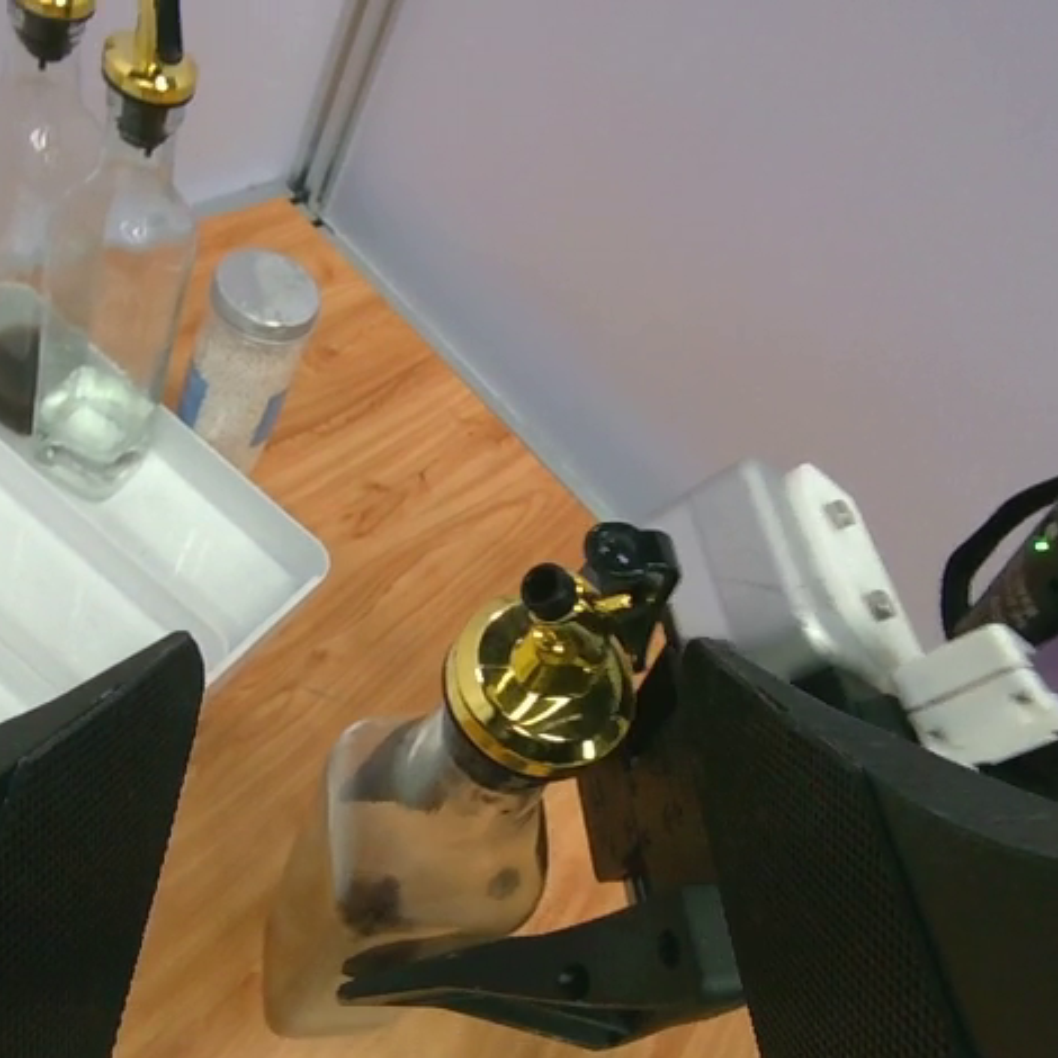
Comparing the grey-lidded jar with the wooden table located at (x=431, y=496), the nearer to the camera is the grey-lidded jar.
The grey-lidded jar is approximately 5.3 cm in width.
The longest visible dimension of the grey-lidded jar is 12.1 cm.
